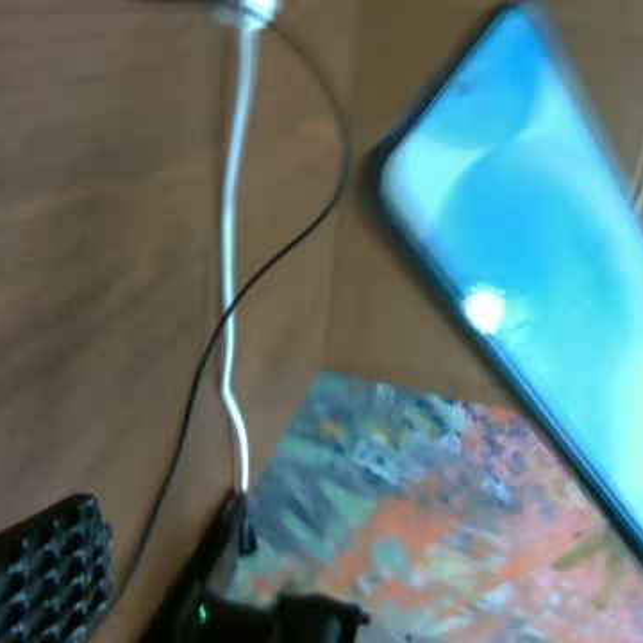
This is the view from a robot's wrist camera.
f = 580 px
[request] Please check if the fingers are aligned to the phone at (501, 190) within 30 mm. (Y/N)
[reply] N
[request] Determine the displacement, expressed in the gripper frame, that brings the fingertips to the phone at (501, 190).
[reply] right: 23 mm, up: 44 mm, forward: 51 mm
